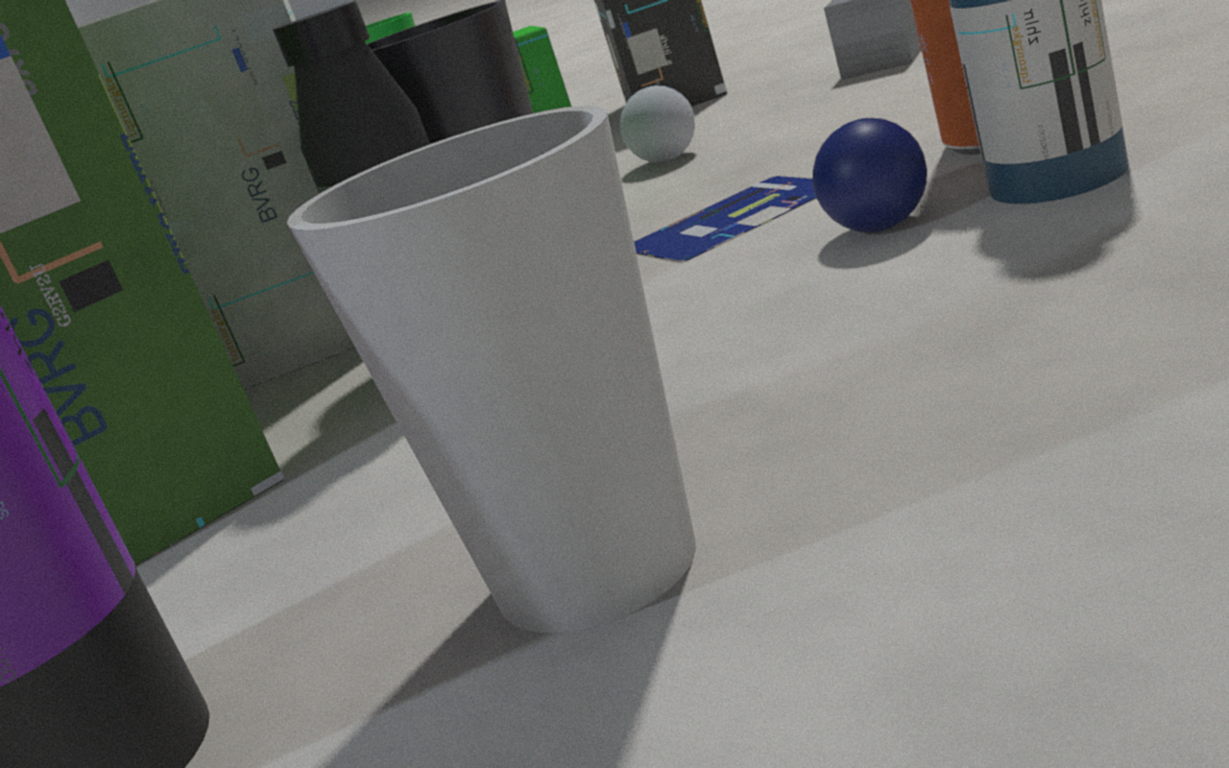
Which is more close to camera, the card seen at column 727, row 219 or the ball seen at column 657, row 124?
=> card
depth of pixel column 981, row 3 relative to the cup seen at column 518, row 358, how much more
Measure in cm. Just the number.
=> 17.0
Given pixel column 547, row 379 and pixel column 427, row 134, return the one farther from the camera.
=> pixel column 427, row 134
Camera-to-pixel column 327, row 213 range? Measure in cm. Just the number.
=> 27.9
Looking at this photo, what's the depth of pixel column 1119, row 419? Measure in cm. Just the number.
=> 29.1
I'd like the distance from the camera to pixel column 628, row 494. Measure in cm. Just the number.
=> 27.0
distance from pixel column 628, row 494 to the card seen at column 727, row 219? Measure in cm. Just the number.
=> 28.9
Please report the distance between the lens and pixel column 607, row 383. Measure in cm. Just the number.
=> 26.0
